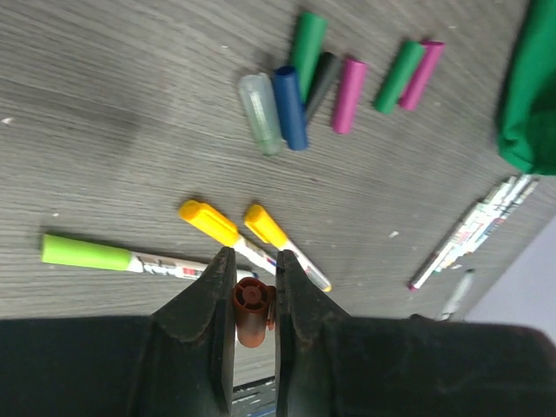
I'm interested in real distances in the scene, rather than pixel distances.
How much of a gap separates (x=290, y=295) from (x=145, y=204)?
0.114 metres

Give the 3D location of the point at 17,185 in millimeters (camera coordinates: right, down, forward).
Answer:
(-103, -9, 142)

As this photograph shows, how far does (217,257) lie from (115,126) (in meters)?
0.072

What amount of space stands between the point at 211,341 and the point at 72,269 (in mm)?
144

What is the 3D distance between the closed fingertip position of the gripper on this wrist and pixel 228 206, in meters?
0.071

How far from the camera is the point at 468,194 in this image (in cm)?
40.7

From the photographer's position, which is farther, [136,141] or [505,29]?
[505,29]

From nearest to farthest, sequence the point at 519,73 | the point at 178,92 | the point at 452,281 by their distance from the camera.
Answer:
the point at 178,92 < the point at 519,73 < the point at 452,281

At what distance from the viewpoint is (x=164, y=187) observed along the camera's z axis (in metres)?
0.183

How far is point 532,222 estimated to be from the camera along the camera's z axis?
24.81 inches

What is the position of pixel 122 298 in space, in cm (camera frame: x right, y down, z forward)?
(-8.8, 5.1, 20.9)

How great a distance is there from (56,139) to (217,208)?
9.1cm

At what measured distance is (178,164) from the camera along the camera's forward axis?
7.07 inches

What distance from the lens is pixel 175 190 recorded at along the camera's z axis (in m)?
0.187

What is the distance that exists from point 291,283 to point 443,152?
0.266 meters

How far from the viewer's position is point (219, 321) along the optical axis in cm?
7.9

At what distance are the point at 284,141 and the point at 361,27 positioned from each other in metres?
0.070

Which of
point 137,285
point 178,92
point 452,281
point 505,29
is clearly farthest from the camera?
point 452,281

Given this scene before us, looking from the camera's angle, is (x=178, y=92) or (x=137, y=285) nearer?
(x=178, y=92)

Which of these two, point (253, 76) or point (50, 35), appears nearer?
point (50, 35)

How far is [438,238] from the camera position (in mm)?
432

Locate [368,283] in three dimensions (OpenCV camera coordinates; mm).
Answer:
(94, 78, 395)

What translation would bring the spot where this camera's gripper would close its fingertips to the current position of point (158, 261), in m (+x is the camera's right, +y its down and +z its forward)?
(-0.054, 0.009, 0.049)

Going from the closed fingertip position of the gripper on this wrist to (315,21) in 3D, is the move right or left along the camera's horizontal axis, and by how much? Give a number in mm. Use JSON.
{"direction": "right", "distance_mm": 27}

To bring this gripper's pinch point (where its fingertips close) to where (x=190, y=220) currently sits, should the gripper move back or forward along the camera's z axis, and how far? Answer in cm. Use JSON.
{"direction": "forward", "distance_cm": 4.1}

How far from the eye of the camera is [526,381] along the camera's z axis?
3.2cm

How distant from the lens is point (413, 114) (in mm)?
266
